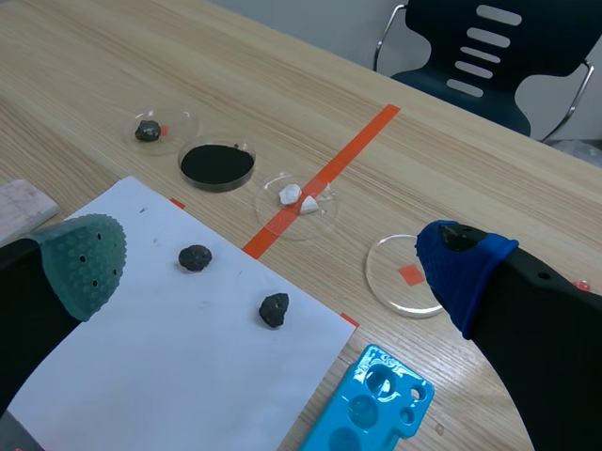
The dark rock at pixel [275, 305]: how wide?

2.2 cm.

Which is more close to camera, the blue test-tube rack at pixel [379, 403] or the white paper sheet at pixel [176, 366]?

The blue test-tube rack.

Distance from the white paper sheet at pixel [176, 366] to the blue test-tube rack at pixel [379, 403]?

16.6 cm.

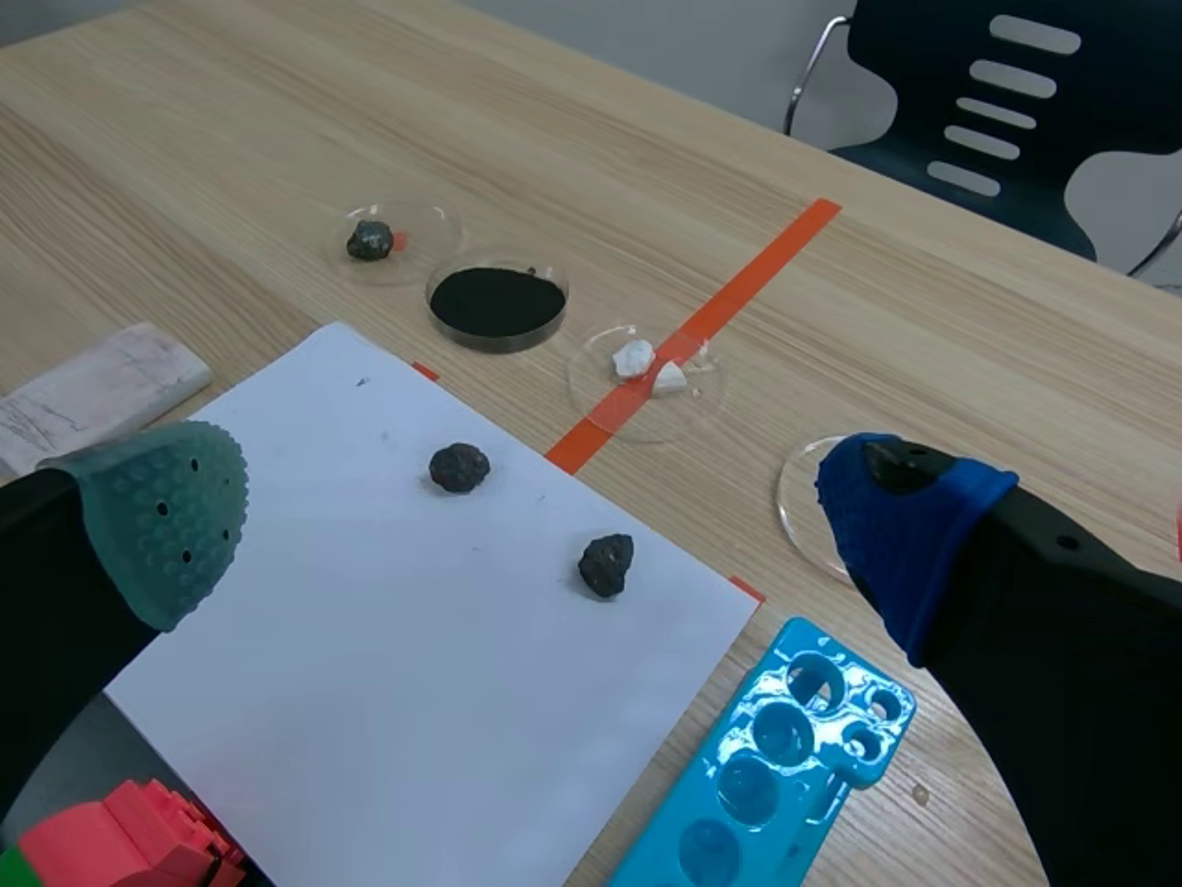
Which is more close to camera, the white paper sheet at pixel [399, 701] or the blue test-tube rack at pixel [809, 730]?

The blue test-tube rack.

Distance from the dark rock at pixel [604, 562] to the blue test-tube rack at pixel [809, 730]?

12.3 cm.

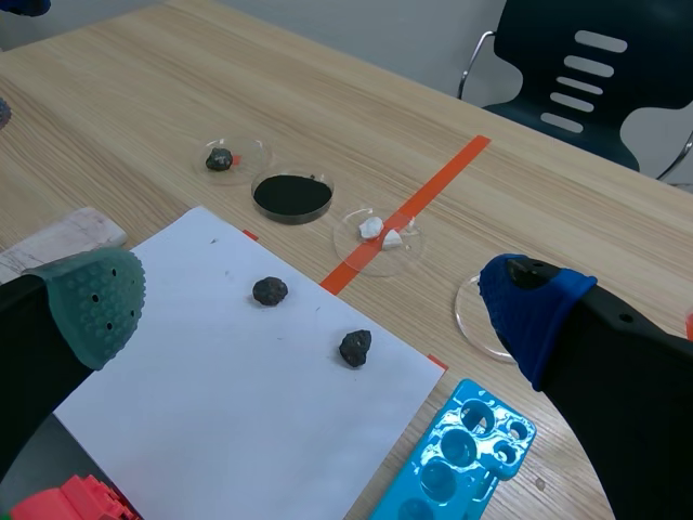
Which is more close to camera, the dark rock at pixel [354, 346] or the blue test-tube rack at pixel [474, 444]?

The blue test-tube rack.

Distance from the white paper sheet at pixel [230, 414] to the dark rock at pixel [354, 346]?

10.5 cm.

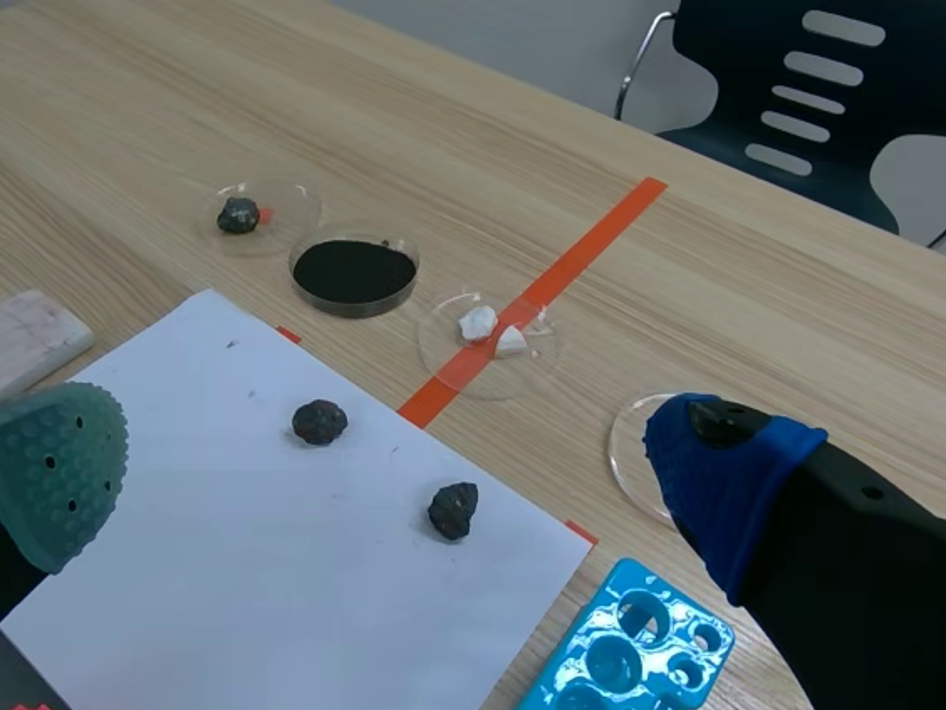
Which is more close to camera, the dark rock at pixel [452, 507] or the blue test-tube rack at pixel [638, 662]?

The blue test-tube rack.

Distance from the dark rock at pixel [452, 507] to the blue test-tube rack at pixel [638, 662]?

12.3 cm.

